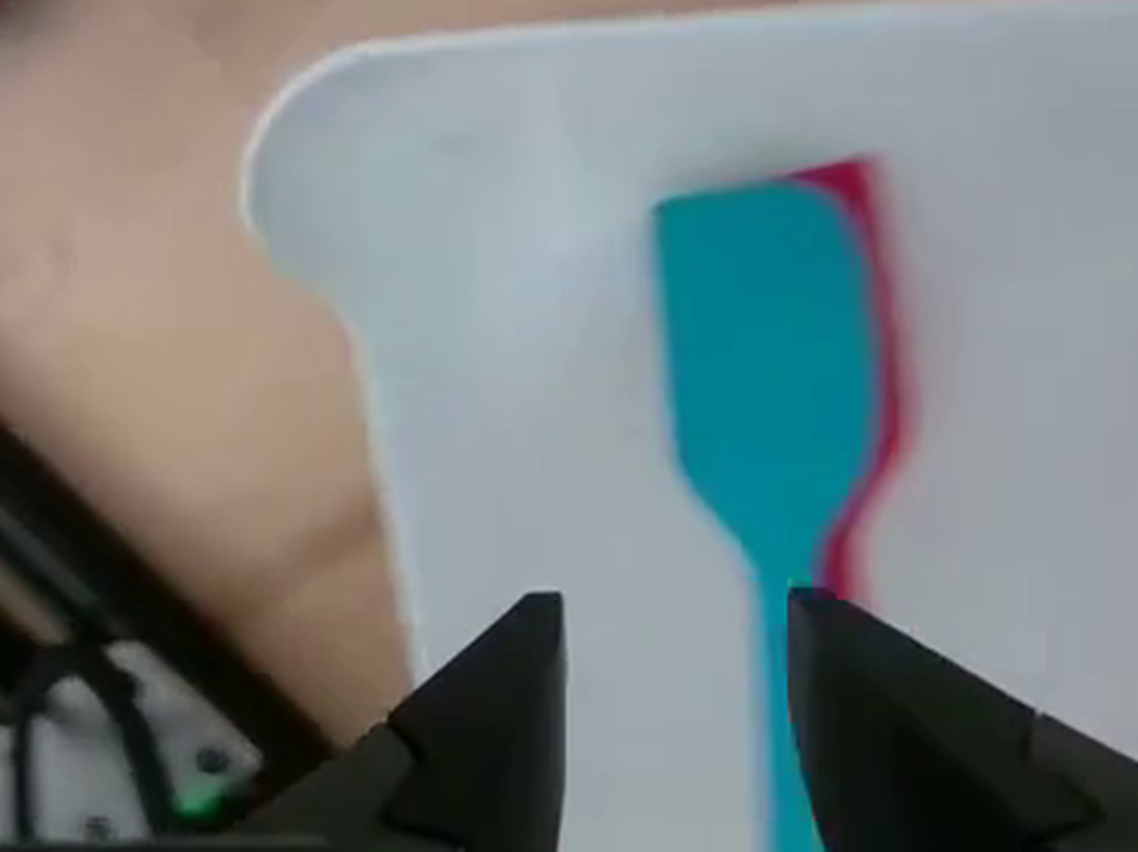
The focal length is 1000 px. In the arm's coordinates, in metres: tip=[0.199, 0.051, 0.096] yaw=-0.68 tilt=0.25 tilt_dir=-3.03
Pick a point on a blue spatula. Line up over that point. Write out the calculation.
Blue spatula: at (776, 376)
Going straight down, the gripper lands at: (710, 338)
Error right in the image ≈ 0.012 m
Error up in the image ≈ -0.006 m
Image right, in the arm's axes = (cos(yaw), sin(yaw)) = (cos(-0.68), sin(-0.68)) = (0.778, -0.629)
Image up, in the arm's axes = (-sin(yaw), cos(yaw)) = (0.629, 0.778)
Move = error right · image right + error up · image up = 0.012 · (0.778, -0.629) + (-0.006) · (0.629, 0.778) = (0.006, -0.012) m
Goal = tip + move = (0.199, 0.051) + (0.006, -0.012) = (0.205, 0.039) m
Length of the move = √(0.006² + (-0.012)²) = 0.013 m
Lined up already (within 0.02 m)? 0.013 < 0.02, so yes
